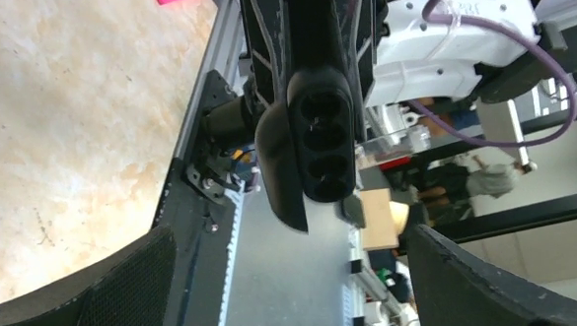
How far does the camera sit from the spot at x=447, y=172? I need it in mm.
Looks like 5011 millimeters.
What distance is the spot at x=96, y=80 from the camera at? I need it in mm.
Depth: 413 millimeters.
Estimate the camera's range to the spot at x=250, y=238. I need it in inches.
Close to 22.4 inches.
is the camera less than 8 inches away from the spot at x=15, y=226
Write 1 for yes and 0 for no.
0
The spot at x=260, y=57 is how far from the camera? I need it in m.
Estimated at 0.232 meters.
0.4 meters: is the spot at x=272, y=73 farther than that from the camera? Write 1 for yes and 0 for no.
0
